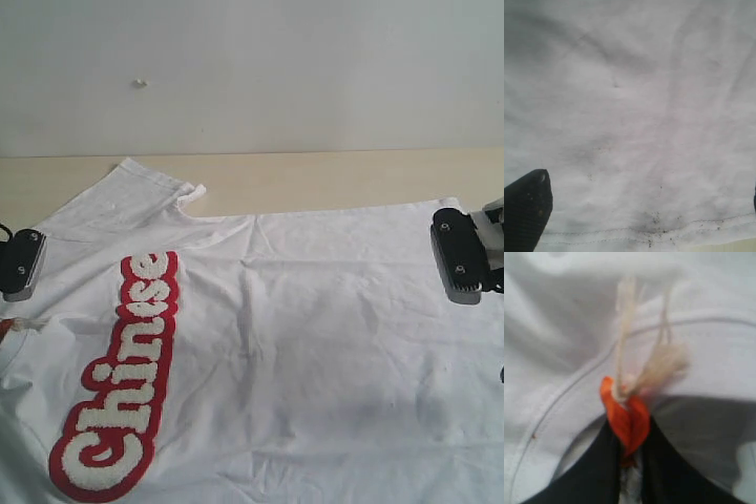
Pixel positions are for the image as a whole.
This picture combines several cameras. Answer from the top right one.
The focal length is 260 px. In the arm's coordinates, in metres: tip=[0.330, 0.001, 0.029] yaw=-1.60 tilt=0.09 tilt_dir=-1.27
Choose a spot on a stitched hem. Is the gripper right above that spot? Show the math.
Stitched hem: at (643, 233)
Going straight down, the gripper lands at: (648, 148)
Offset right in the image ≈ -0.002 m
Offset up in the image ≈ -0.063 m
Image right, in the arm's axes = (cos(yaw), sin(yaw)) = (cos(-1.60), sin(-1.60)) = (-0.029, -1.000)
Image up, in the arm's axes = (-sin(yaw), cos(yaw)) = (1.000, -0.029)
Move = offset right × image right + offset up × image up = -0.002 × (-0.029, -1.000) + (-0.063) × (1.000, -0.029) = (-0.063, 0.004) m
New position = tip + move = (0.330, 0.001) + (-0.063, 0.004) = (0.267, 0.005) m
Distance to move = √((-0.063)² + 0.004²) = 0.063 m
Lined up (within 0.02 m)? 0.063 ≥ 0.02, so no
